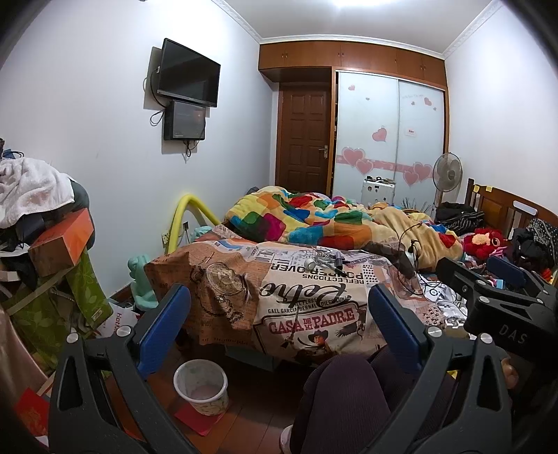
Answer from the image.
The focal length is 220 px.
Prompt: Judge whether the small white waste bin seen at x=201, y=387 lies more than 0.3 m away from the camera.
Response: yes

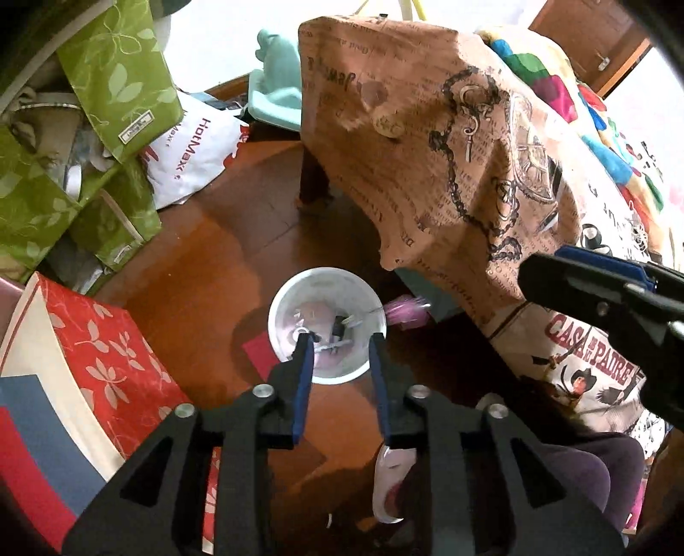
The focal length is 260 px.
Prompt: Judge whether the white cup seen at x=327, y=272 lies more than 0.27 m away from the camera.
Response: yes

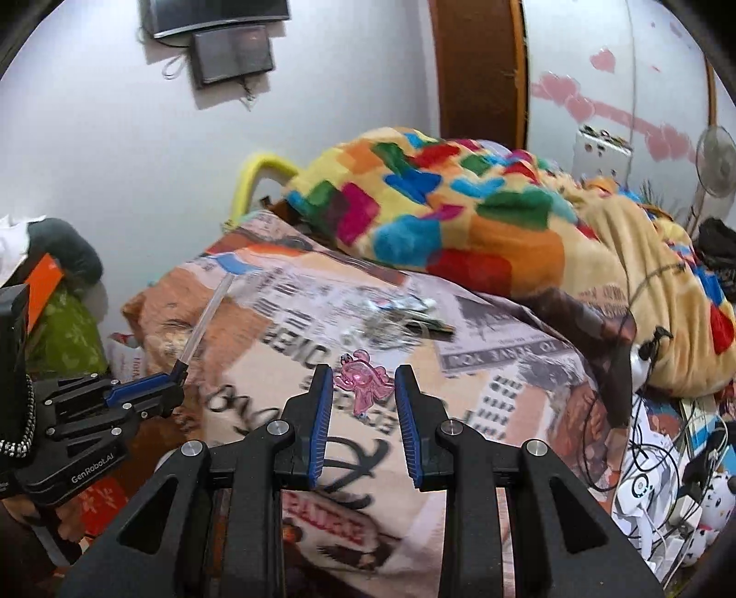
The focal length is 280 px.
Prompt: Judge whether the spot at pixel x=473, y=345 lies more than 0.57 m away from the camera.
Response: no

